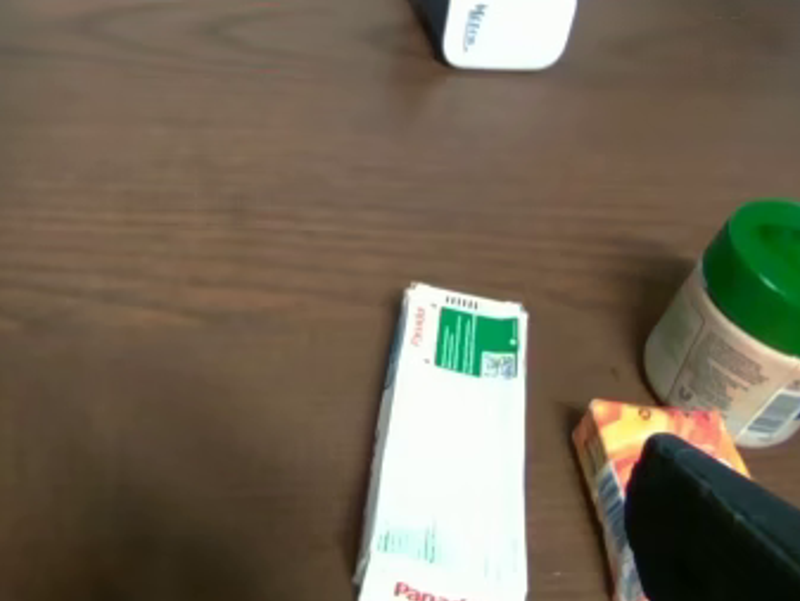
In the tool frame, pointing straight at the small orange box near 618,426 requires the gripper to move down.
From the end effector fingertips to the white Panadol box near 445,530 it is 18.3 cm.
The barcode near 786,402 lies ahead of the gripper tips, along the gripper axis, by 15.6 cm.
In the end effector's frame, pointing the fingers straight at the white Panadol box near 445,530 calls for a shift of 4.9 cm to the right and 13.7 cm down.
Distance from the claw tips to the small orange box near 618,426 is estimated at 23.1 cm.
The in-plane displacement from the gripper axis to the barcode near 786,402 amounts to 18.4 cm to the right and 12.2 cm down.
